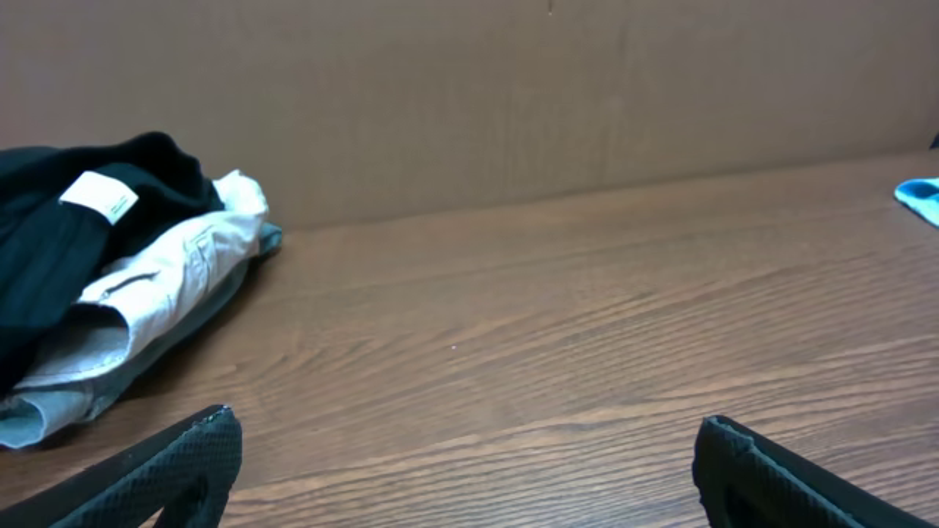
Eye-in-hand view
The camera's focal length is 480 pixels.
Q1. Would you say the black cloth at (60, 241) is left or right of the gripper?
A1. left

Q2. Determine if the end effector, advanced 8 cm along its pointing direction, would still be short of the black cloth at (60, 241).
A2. yes

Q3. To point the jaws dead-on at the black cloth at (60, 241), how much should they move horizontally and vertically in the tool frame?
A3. 24.1 cm left, 3.7 cm down

